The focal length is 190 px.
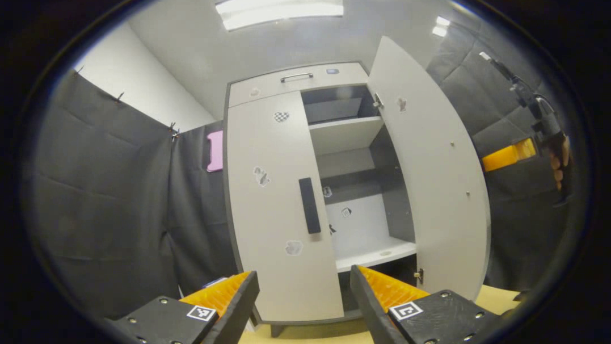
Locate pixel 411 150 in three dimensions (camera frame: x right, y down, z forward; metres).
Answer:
(0.273, -0.067, 0.411)

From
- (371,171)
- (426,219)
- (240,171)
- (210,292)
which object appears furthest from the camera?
(371,171)

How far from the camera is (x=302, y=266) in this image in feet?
1.319

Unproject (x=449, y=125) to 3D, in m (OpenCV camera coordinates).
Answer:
(0.268, -0.103, 0.251)

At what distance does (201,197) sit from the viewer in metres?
1.004

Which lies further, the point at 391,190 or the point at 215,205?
the point at 215,205

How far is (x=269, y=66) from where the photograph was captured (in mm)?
1919

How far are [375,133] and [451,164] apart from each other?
388mm

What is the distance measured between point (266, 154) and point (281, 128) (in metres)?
0.098

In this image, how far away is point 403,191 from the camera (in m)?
0.497

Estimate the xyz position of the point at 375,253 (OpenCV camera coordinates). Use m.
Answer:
(0.223, 0.287, 0.486)

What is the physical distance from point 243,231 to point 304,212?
187 millimetres

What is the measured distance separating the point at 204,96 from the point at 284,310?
282.7cm

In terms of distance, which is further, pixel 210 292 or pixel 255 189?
pixel 255 189

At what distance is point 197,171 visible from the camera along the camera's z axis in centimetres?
106.5

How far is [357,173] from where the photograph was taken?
754mm

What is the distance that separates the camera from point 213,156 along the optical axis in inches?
43.58

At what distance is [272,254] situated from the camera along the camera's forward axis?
0.420 m

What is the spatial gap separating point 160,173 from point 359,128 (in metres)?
1.242

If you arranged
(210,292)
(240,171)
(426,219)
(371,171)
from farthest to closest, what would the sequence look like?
(371,171)
(240,171)
(426,219)
(210,292)

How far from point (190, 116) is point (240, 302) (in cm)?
244.2

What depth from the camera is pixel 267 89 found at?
0.574 metres
